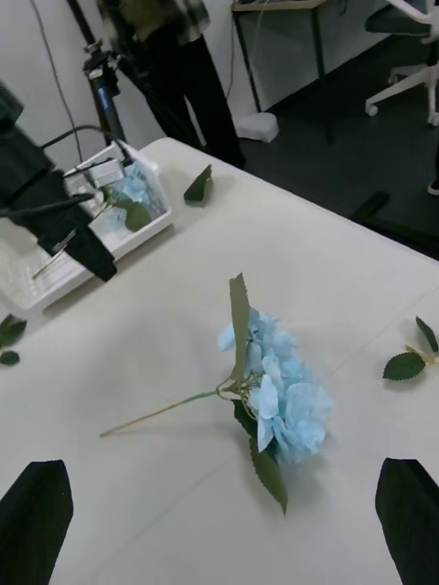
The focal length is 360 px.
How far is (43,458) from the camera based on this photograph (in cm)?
46.7

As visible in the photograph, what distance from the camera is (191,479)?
0.386 metres

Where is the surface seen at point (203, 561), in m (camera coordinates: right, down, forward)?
(-0.011, 0.251, 0.332)

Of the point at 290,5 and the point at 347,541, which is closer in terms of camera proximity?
the point at 347,541

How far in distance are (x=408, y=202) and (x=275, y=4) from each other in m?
1.207

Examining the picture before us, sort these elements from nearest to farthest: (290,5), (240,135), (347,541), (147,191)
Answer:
(347,541) < (147,191) < (290,5) < (240,135)

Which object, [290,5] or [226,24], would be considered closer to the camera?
[290,5]

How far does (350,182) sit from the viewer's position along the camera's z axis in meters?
1.802

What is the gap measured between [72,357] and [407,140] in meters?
2.011

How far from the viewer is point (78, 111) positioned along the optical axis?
2037mm

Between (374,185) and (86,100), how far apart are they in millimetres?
1633

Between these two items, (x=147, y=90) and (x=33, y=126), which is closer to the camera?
(x=147, y=90)

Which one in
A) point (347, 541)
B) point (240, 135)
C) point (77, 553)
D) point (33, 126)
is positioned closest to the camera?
point (347, 541)

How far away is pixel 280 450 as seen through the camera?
0.342m

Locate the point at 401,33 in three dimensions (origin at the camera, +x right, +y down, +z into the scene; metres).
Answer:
(0.889, -1.240, 1.691)

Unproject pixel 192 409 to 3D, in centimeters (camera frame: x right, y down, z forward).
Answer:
(-2.7, 14.2, 44.2)

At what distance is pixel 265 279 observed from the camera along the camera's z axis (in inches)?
21.40

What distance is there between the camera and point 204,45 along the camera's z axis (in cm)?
159.8

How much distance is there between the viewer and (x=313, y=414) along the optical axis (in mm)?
348

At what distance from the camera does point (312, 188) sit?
1881mm

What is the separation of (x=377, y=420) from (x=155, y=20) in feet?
5.547

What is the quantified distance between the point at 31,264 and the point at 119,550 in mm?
624

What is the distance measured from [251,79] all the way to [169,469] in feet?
8.581
